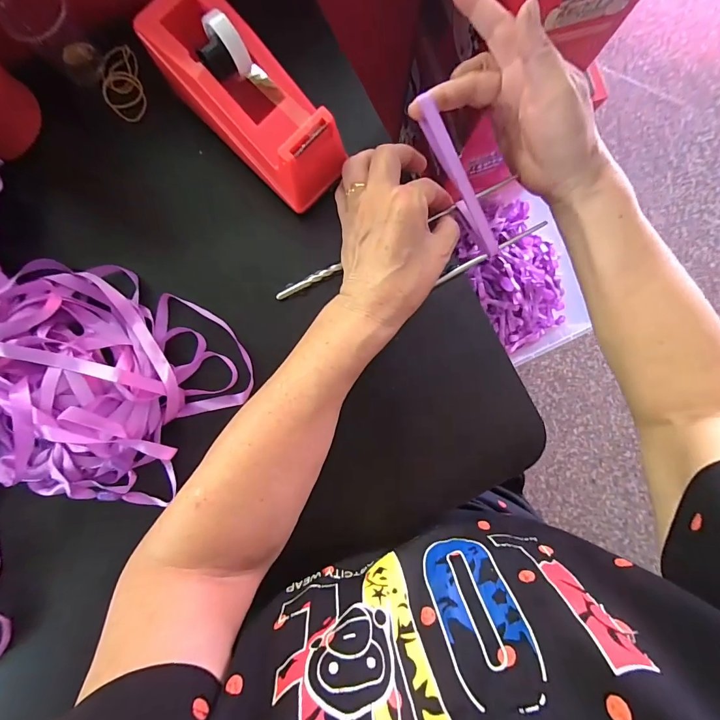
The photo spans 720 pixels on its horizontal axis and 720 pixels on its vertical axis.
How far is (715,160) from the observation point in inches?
44.61

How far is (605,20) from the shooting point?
0.323 m

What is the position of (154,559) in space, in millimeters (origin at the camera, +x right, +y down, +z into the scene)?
(-130, 125, 237)

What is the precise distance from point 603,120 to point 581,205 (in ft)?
3.875

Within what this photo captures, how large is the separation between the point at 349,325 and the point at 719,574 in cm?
24.8

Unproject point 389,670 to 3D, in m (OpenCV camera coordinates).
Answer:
(0.015, 0.160, 0.195)

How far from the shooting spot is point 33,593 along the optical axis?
1.038 ft

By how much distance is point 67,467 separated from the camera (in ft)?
0.933

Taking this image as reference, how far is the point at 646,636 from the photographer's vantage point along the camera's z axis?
7.03 inches

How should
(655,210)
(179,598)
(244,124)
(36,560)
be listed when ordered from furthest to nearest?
1. (655,210)
2. (36,560)
3. (244,124)
4. (179,598)

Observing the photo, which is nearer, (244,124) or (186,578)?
(186,578)

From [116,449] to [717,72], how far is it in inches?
72.86

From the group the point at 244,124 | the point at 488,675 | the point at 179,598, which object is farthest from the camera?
the point at 244,124

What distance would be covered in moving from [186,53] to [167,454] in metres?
0.278

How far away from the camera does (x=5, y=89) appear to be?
0.297 m

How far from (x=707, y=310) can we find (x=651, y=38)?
146.6 centimetres

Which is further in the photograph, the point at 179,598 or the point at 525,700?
the point at 179,598

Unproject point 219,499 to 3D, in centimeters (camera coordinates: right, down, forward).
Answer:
(-9.0, 9.0, 24.2)

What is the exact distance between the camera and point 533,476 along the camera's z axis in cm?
107.4

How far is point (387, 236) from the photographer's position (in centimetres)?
25.6

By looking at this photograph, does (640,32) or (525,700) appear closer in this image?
(525,700)

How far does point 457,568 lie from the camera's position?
244 millimetres

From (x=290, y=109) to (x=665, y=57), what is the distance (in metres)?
1.550
